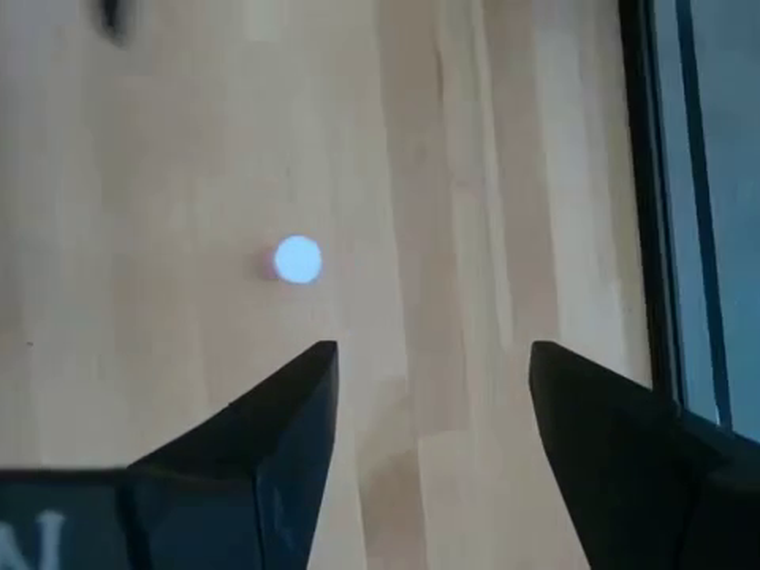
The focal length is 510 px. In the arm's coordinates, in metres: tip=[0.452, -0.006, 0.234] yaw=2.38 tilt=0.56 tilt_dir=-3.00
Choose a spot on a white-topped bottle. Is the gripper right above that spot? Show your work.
White-topped bottle: pixel (296, 262)
Where the gripper would land: (265, 335)
Gap right in the picture ≈ 0.007 m
Gap up in the picture ≈ 0.043 m
Picture right, in the arm's axes = (cos(yaw), sin(yaw)) = (cos(2.38), sin(2.38)) = (-0.724, 0.690)
Picture up, in the arm's axes = (-sin(yaw), cos(yaw)) = (-0.690, -0.724)
Move = gap right * picture right + gap up * picture up = 0.007 * (-0.724, 0.690) + 0.043 * (-0.690, -0.724) = (-0.035, -0.026) m
Goal = tip + move = (0.452, -0.006) + (-0.035, -0.026) = (0.417, -0.032) m
Distance to move = sqrt((-0.035)^2 + (-0.026)^2) = 0.044 m
Lined up (within 0.02 m)? 0.044 >= 0.02, so no
